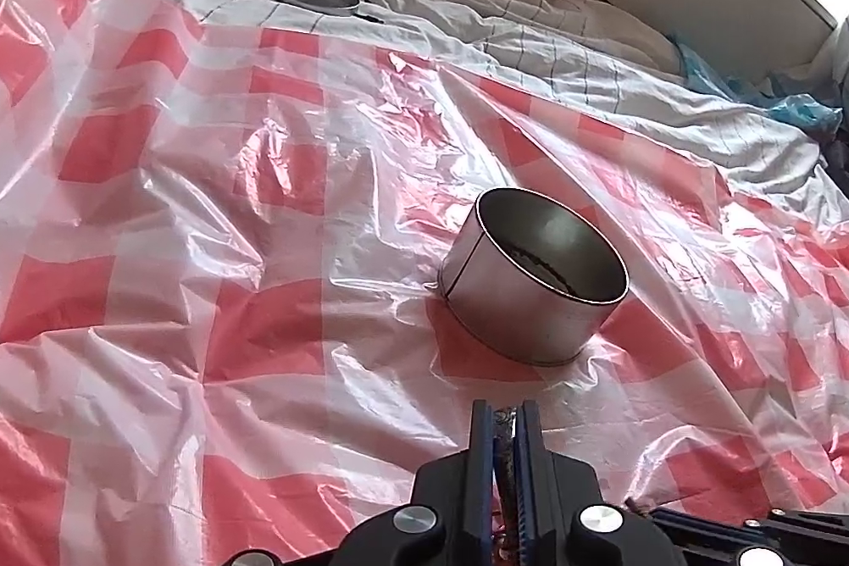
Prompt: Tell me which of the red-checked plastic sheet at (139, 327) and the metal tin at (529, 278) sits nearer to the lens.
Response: The red-checked plastic sheet is nearer.

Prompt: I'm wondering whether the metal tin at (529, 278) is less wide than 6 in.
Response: yep

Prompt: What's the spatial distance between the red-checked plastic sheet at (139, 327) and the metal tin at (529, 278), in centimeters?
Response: 18.0 cm or so.

